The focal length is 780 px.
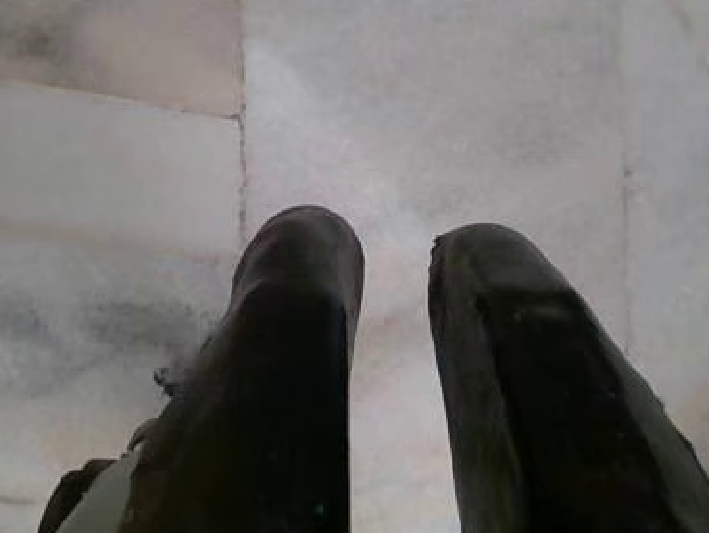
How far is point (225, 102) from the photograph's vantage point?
2.081 feet

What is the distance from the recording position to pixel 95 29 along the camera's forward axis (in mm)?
626

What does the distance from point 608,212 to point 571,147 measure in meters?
0.063

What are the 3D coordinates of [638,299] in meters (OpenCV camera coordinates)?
(0.240, 0.027, 0.666)

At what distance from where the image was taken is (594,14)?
2.141ft

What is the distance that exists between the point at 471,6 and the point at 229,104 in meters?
0.220

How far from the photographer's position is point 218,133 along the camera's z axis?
635 mm

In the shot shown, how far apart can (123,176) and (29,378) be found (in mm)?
182

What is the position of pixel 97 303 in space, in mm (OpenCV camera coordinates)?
(-212, 30, 636)

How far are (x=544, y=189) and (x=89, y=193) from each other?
37.9cm

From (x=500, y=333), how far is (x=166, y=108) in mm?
601

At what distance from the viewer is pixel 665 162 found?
2.172 feet

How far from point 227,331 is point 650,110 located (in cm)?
65.5

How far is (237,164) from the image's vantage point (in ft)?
2.091

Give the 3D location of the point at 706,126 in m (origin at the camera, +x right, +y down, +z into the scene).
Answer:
(0.300, -0.120, 0.663)

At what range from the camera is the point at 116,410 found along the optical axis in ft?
2.109

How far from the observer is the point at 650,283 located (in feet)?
2.186

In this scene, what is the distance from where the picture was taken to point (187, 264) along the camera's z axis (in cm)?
63.9
